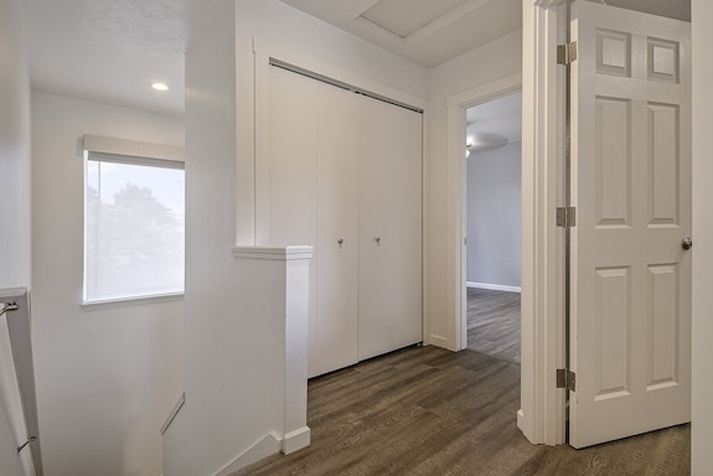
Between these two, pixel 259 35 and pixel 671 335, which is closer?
pixel 671 335

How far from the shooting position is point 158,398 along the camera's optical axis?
12.8 feet

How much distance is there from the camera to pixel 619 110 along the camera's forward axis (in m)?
1.60

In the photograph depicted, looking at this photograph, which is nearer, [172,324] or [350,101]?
[350,101]

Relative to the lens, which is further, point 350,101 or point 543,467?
point 350,101

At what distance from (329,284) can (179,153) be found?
114 inches

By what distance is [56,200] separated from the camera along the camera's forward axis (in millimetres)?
3289

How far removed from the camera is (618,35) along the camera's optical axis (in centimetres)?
160

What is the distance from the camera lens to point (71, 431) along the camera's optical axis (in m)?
3.35

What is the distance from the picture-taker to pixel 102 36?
7.84 feet

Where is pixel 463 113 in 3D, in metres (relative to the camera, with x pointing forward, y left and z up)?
(2.87, -0.89, 1.05)

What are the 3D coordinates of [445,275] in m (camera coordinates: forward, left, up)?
(2.93, -0.75, -0.32)

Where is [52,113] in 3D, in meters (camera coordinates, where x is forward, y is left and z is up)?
(3.27, 3.09, 1.27)

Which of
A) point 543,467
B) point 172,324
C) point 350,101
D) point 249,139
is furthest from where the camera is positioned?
point 172,324

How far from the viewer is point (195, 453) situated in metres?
2.48

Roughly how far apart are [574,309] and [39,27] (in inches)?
147

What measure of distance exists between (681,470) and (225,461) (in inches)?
89.3

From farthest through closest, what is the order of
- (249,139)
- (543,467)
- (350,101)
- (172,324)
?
(172,324), (350,101), (249,139), (543,467)

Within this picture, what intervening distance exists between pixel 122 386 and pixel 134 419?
0.43 m

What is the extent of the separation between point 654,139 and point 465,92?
4.76ft

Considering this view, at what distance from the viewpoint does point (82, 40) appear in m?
2.42

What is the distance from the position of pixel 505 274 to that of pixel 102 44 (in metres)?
6.32

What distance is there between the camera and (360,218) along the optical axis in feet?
8.60
